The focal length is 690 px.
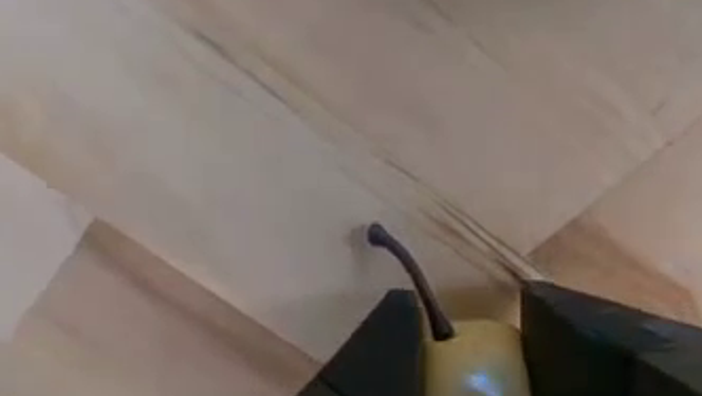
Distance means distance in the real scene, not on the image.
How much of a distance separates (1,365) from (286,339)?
6.2 centimetres

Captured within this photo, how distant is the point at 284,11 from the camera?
0.093 metres

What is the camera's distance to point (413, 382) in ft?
0.242

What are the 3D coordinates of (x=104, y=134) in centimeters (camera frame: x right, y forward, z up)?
(-3.8, 10.9, 1.0)

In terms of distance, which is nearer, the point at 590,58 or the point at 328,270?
the point at 590,58

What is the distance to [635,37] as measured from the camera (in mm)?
87

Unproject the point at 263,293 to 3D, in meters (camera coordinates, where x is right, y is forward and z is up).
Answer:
(-0.015, 0.122, -0.017)

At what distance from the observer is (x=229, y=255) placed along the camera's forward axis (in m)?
0.118

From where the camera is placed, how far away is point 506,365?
0.097 meters

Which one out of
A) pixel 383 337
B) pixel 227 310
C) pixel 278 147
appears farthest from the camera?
pixel 227 310

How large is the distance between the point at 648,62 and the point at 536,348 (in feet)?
0.134

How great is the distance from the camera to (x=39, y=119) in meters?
0.109

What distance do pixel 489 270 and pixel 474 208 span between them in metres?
0.012

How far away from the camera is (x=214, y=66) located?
3.91 inches

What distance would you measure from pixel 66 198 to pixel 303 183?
0.134 ft

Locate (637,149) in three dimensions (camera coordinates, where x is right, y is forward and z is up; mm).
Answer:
(41, 96, 7)

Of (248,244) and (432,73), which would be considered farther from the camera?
(248,244)

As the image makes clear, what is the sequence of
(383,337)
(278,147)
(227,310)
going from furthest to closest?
1. (227,310)
2. (278,147)
3. (383,337)

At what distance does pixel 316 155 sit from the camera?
0.105m

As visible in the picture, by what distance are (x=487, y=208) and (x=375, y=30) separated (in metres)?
0.033

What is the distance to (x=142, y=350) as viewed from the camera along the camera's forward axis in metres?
0.135

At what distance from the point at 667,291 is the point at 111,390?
0.357 feet
